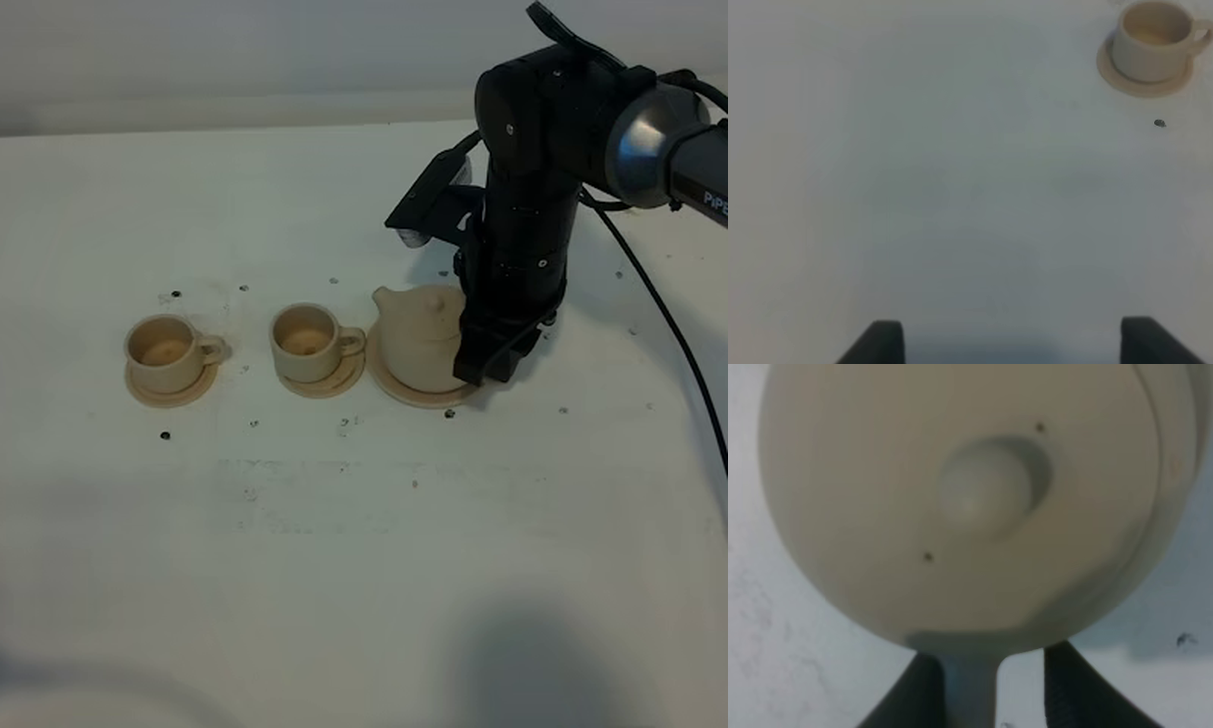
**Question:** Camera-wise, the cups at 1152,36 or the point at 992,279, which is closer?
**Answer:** The point at 992,279

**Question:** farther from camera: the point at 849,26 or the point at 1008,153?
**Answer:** The point at 849,26

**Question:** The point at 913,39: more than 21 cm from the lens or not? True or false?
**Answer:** True

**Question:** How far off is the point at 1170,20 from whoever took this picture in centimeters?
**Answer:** Approx. 42.5 cm

